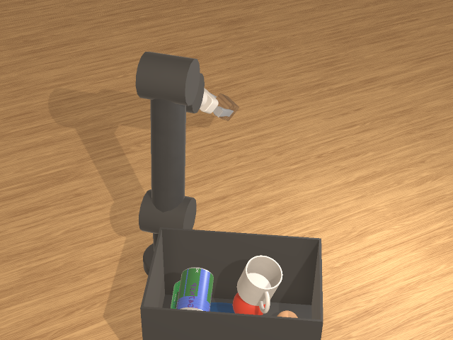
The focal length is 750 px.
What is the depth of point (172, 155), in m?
1.76
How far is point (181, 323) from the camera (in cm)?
158.7
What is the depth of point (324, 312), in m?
1.86
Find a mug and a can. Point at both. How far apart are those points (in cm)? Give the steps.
Mug: pixel (262, 278), depth ≈ 174.5 cm
Can: pixel (195, 290), depth ≈ 165.1 cm
Difference across the image ≈ 15.2 cm
Depth difference = 174.5 − 165.1 = 9.4 cm
Distance = √(difference across the image² + depth difference²) = √(15.2² + 9.4²) = 17.9 cm
